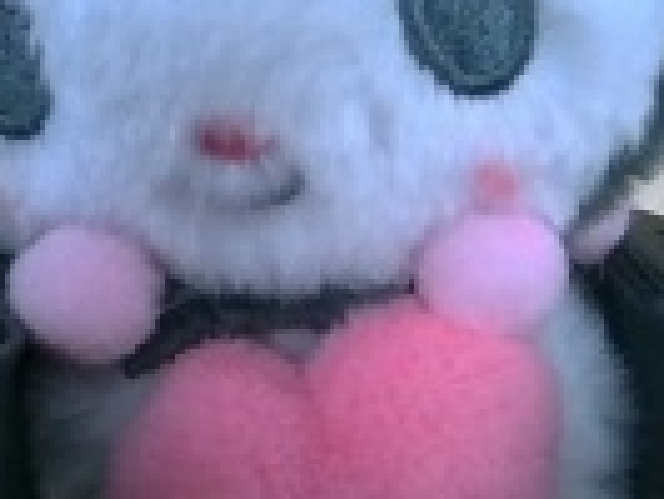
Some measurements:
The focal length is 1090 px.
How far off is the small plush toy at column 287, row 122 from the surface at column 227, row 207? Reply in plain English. A string stretched from the surface at column 227, row 207 to the small plush toy at column 287, row 122 would measure 0.3 inches.
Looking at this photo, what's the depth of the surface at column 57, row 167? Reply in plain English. The z-distance from the camera to the surface at column 57, row 167 is 2.9 inches.
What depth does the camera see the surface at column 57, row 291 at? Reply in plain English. In this image, the depth of the surface at column 57, row 291 is roughly 2.9 inches.
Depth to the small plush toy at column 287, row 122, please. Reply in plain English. The small plush toy at column 287, row 122 sits 2.8 inches from the camera.
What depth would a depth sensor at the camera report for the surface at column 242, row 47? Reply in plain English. In camera coordinates, the surface at column 242, row 47 has a depth of 2.7 inches.
